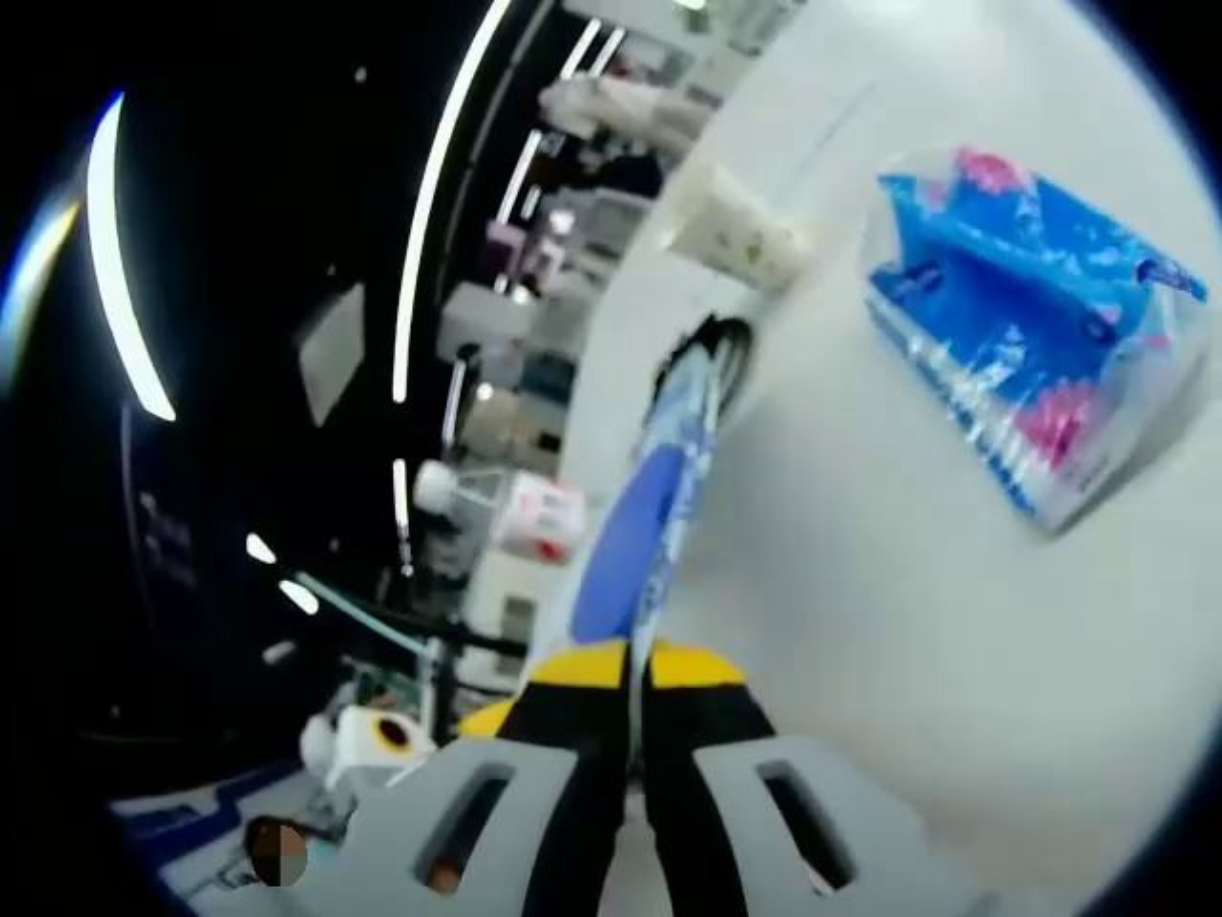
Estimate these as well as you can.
To tow the paper cup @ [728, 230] over to the bottle @ [531, 516], which way should the robot drag it, left or right?
Options: left | right
left

If a tool sweeps the paper cup rightward in the camera image, does the paper cup get closer to the bottle @ [531, 516]?
Options: yes | no
no

